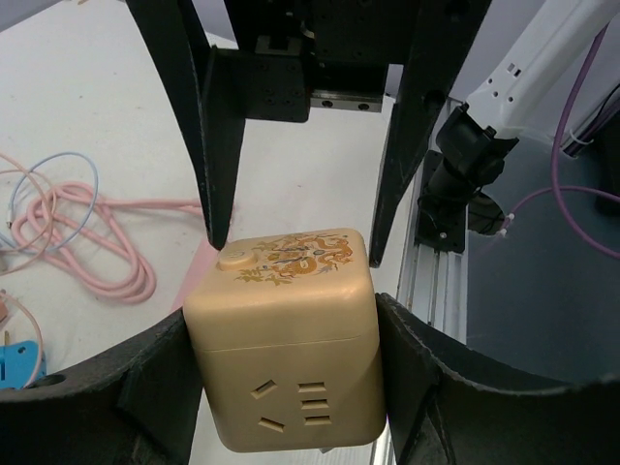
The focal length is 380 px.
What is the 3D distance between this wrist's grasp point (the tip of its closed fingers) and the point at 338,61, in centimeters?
10.3

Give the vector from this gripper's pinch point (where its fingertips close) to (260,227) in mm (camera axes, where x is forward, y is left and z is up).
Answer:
(331, 63, 35)

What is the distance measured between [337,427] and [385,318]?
0.037m

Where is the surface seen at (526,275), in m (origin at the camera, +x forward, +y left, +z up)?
(0.520, -0.292, -0.055)

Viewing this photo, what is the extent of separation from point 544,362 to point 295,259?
451 millimetres

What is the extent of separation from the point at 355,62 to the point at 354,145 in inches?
18.17

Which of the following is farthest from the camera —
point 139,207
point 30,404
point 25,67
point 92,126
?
point 25,67

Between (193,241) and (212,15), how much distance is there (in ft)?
1.775

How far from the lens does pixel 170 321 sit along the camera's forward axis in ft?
0.363

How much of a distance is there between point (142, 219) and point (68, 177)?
4.43 inches

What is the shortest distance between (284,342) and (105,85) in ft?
2.036

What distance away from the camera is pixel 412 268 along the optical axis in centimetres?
49.0

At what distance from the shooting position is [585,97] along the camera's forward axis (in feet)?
2.191

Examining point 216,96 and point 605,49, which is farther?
point 605,49

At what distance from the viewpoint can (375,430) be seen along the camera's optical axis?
11.7 centimetres

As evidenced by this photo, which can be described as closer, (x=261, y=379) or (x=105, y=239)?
(x=261, y=379)

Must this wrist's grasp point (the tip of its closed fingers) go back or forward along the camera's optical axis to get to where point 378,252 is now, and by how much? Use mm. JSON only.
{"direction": "forward", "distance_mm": 29}

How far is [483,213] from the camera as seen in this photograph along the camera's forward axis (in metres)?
0.566

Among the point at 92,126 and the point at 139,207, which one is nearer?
the point at 139,207

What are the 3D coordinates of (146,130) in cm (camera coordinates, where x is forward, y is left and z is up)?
(53.6, 24.2, 15.1)

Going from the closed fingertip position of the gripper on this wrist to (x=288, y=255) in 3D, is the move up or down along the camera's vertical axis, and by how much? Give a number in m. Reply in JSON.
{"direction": "up", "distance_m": 0.018}

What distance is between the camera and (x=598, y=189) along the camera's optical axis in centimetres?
67.3

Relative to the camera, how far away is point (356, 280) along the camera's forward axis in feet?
0.344

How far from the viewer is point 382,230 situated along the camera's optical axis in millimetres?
172

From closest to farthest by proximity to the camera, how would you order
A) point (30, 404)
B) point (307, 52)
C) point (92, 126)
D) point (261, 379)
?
1. point (30, 404)
2. point (261, 379)
3. point (307, 52)
4. point (92, 126)

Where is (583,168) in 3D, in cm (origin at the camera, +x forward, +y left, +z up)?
(70.3, -50.3, 12.7)

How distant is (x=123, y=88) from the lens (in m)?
0.579
